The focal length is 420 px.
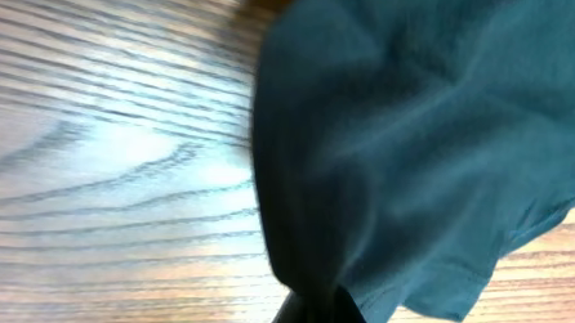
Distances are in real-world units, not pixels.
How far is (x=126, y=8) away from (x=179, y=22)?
1.1cm

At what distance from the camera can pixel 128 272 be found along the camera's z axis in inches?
5.99

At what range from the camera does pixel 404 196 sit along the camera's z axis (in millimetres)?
142

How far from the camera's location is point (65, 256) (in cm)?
14.4

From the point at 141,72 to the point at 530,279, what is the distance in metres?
0.191

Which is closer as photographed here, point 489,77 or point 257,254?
point 489,77

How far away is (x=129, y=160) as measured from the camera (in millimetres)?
122

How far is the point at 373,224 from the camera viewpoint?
0.147 meters

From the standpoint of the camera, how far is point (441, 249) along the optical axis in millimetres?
161

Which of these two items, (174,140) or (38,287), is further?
(38,287)

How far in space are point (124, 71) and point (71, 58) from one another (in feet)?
0.038

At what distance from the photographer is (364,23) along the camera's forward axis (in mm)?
104

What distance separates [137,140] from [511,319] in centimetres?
20.6

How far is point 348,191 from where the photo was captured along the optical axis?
13.6 cm

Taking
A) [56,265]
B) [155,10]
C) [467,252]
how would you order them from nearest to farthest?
1. [155,10]
2. [56,265]
3. [467,252]

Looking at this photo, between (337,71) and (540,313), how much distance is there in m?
0.191

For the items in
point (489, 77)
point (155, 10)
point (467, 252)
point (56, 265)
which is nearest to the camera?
point (155, 10)

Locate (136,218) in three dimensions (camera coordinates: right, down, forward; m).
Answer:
(-0.047, 0.018, 0.137)

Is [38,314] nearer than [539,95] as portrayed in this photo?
No

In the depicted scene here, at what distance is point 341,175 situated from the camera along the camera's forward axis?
0.131m

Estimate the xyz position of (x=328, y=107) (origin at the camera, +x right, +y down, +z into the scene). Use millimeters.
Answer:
(11, -15, 115)

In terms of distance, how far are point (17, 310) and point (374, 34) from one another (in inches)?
6.13

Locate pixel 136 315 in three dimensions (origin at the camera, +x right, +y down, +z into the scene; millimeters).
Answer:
(-58, 60, 169)
